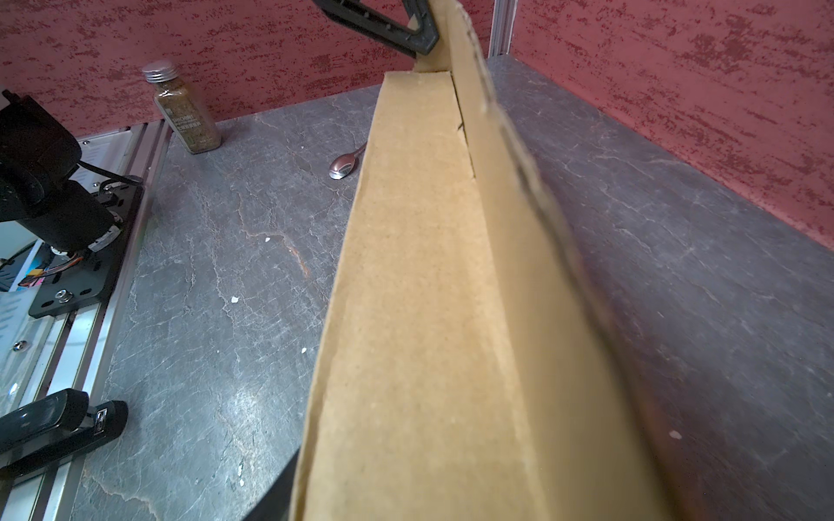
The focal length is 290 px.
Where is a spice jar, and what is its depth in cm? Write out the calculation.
Position in the image: (178, 100)
Edges: (164, 116), (198, 96)
Size in pixels = sqrt((198 - 164)**2 + (116 - 96)**2) = 39 px
True size ~ 5.6 cm
Distance from the camera = focal length * true size / size in pixels = 290 * 5.6 / 39 = 41.6 cm
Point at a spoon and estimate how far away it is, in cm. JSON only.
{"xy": [343, 165], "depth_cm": 43.5}
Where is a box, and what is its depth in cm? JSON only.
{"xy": [473, 417], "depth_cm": 6.5}
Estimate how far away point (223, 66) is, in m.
0.547
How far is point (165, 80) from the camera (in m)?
0.409
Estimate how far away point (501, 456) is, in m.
0.059
